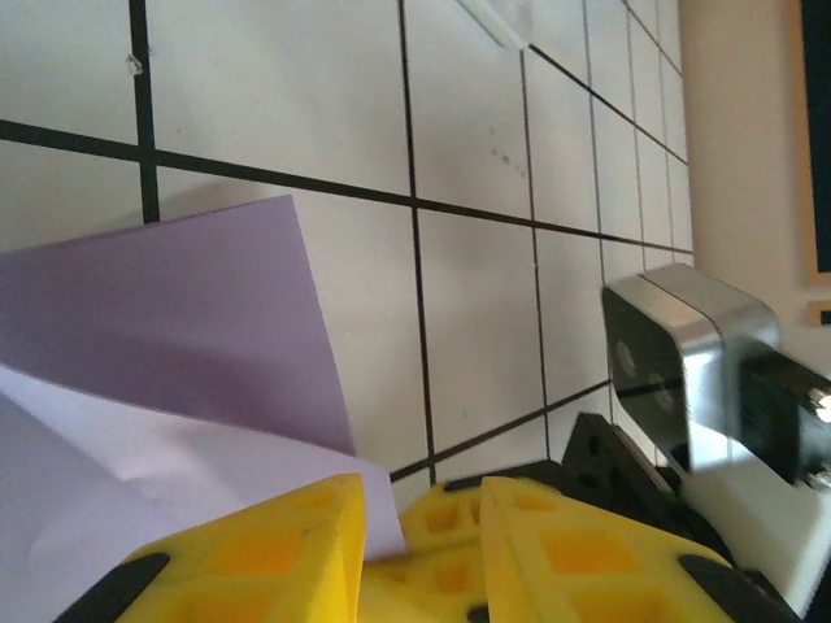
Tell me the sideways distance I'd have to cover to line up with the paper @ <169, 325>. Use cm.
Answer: 6.1 centimetres left.
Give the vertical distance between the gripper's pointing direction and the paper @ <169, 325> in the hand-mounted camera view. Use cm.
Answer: 1.5 centimetres up.
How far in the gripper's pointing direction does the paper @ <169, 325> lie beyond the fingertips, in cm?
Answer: 4.1 centimetres.
